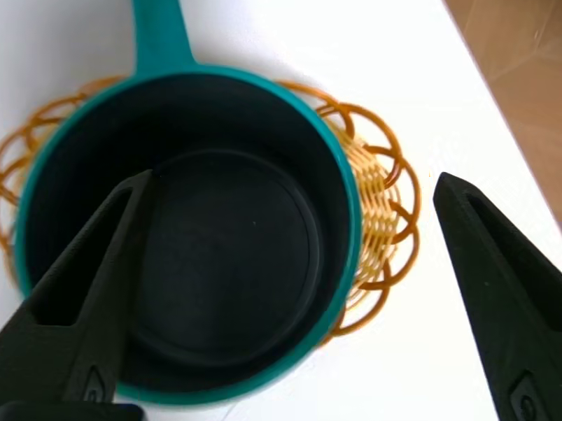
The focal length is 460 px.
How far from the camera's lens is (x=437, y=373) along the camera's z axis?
0.28 meters

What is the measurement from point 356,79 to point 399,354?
160 millimetres

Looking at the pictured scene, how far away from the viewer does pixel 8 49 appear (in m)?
0.23

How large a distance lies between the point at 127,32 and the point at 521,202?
233 millimetres

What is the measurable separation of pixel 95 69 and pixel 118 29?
0.080 feet

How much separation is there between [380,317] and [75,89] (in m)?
0.21

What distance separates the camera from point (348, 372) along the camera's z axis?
27.3cm

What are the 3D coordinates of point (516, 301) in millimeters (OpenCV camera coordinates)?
(42, 16, 83)

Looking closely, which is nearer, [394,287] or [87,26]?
[87,26]

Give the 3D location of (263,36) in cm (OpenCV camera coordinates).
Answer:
(-0.9, -9.1, 23.7)

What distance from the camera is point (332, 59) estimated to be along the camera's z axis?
0.24m

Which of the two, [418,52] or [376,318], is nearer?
[418,52]

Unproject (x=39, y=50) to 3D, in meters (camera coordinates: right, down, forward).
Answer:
(-0.130, -0.086, 0.235)

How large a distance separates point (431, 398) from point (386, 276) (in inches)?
3.33

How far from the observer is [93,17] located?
0.763ft

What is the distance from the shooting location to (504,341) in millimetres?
87

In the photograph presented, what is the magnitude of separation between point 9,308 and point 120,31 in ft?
0.57

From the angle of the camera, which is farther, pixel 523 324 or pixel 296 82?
pixel 296 82

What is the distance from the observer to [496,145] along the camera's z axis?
0.824ft

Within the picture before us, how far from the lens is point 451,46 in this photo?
24.2 centimetres

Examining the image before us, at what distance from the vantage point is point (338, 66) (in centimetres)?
24.1
